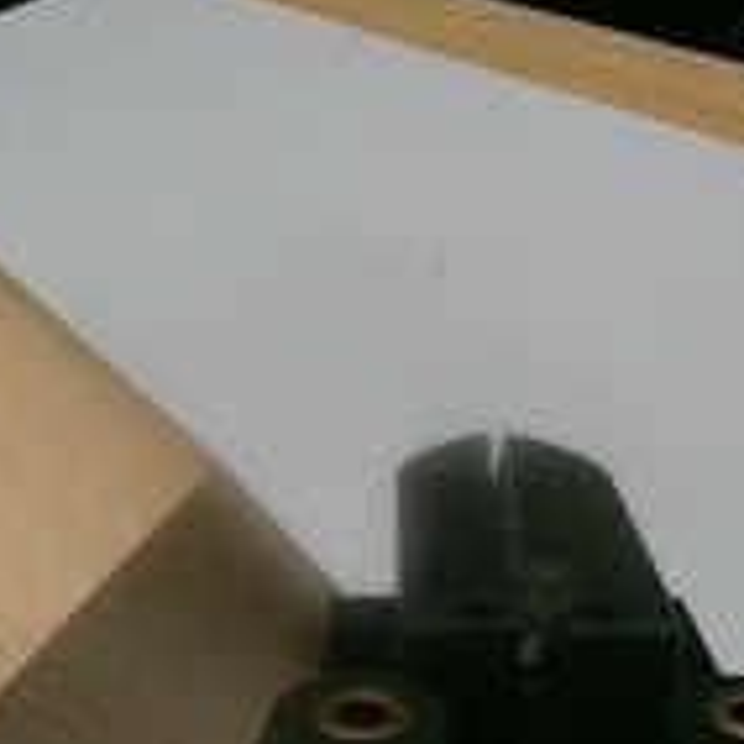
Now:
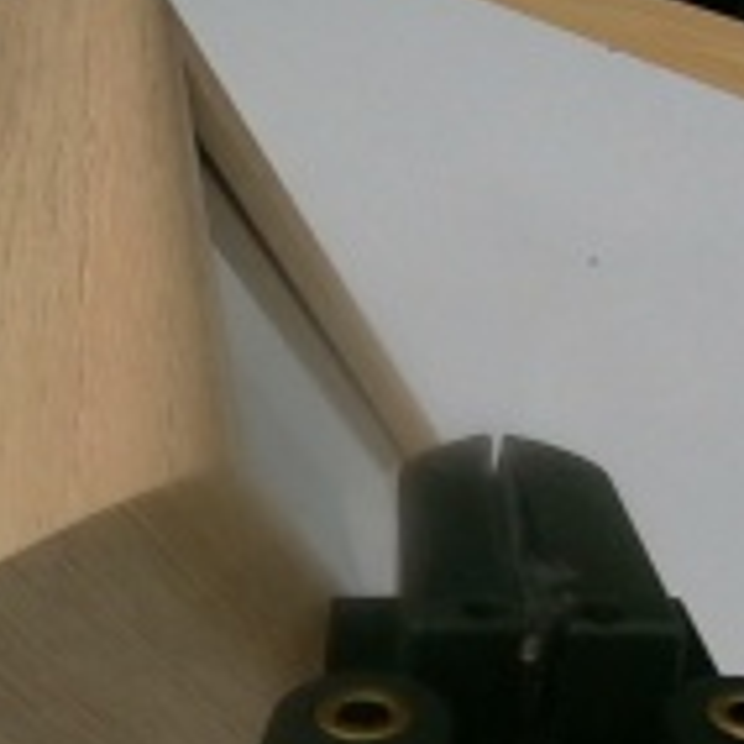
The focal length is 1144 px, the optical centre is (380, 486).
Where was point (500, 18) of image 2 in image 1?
[349, 40]
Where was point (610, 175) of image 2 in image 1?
[457, 184]
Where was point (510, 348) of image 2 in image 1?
[364, 361]
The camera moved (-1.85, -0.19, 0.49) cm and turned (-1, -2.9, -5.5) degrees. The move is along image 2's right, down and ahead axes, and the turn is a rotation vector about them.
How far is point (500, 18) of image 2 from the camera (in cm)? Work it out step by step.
Same point in image 1: (349, 40)
Lens distortion: small
Corrected for the turn = (349, 40) rotated by (1, 2.9, 5.5) degrees = (451, 18)
Shift in x = 451 − 500 = -49 px
Pixels from centre = 451 − 380 = 71 px
Depth = (focal length × move right − pixels from centre × move ahead) / shift = (1144 × (-1.85) − 71 × 0.49) / (-49) = (-2116.4 − 34.79) / (-49) = -2151.19 / (-49) = 43.9 cm
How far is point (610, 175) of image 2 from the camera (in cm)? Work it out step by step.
Same point in image 1: (457, 184)
Lens distortion: small
Corrected for the turn = (457, 184) rotated by (1, 2.9, 5.5) degrees = (546, 173)
Shift in x = 546 − 610 = -64 px
Pixels from centre = 546 − 380 = 166 px
Depth = (focal length × move right − pixels from centre × move ahead) / shift = (1144 × (-1.85) − 166 × 0.49) / (-64) = (-2116.4 − 81.34) / (-64) = -2197.74 / (-64) = 34.3 cm
